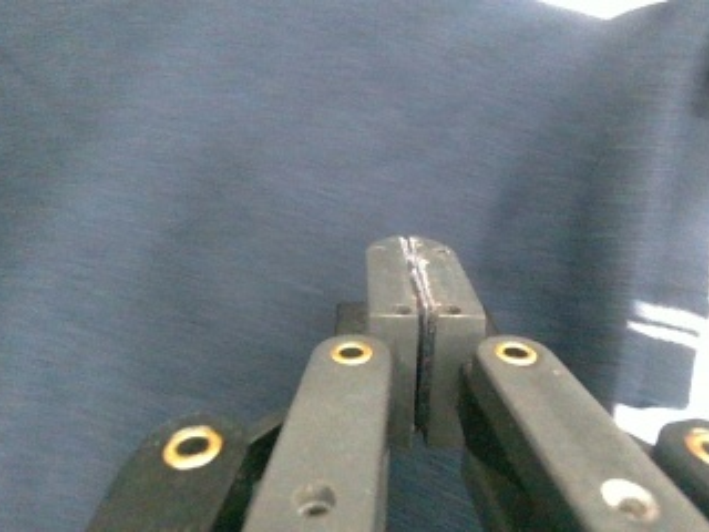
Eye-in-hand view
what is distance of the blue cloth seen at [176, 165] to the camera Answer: around 146 millimetres
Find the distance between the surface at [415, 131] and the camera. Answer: around 166 millimetres
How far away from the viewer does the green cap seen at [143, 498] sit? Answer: green cap not visible
